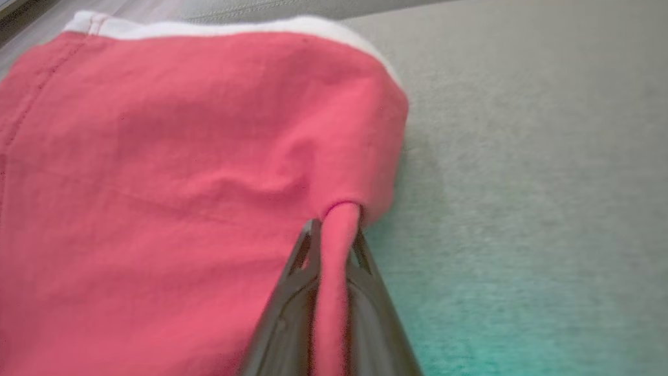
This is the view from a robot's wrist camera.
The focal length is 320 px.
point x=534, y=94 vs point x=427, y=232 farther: point x=534, y=94
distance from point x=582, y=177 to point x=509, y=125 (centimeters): 4
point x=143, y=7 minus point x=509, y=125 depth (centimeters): 151
